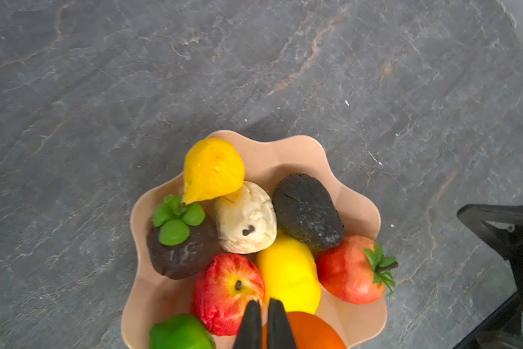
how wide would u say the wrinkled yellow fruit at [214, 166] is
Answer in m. Maybe 0.052 m.
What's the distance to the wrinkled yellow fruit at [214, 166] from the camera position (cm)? It's 22.1 cm away.
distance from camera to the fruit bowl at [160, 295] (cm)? That's 24.8 cm.
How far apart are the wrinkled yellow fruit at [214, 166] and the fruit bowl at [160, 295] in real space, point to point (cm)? approx 13.1 cm
